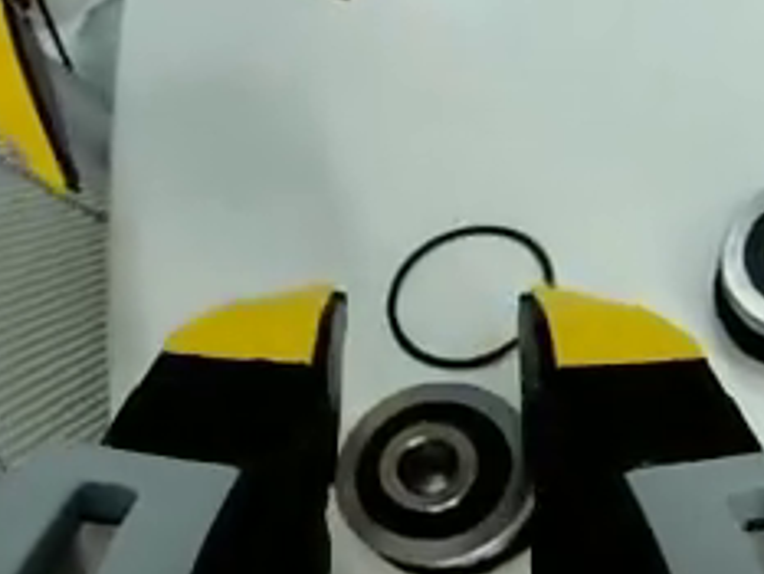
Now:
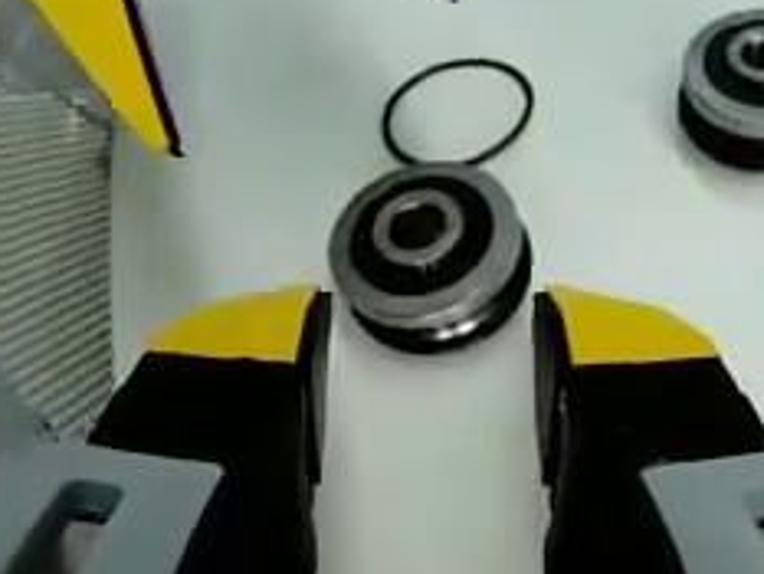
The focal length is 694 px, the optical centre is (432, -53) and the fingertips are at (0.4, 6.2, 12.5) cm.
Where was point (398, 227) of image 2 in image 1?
[407, 466]
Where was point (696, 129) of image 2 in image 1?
[734, 326]
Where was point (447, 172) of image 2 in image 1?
[457, 391]
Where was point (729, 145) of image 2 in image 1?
out of view
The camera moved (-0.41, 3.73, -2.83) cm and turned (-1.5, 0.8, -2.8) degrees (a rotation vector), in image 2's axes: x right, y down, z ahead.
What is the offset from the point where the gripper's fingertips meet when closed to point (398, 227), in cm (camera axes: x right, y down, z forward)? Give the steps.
In image 1: (407, 466)
Lens distortion: too large to triangulate
Depth by eye ≈ 13.8 cm
Right of the camera ≈ -0.7 cm
Down from the camera ≈ 5.9 cm
Offset = (right, down, depth) − fingertips = (-0.7, 5.9, 13.8) − (0.4, 6.2, 12.5) = (-1.1, -0.3, 1.3) cm
Would the fingertips close on that exact spot? maybe
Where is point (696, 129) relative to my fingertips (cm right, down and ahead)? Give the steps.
In image 1: (734, 326)
Lens distortion: too large to triangulate
Depth by eye ≈ 15.2 cm
Right of the camera ≈ 6.3 cm
Down from the camera ≈ 4.3 cm
Offset = (right, down, depth) − fingertips = (6.3, 4.3, 15.2) − (0.4, 6.2, 12.5) = (5.9, -1.9, 2.7) cm
Would the fingertips close on that exact spot? no
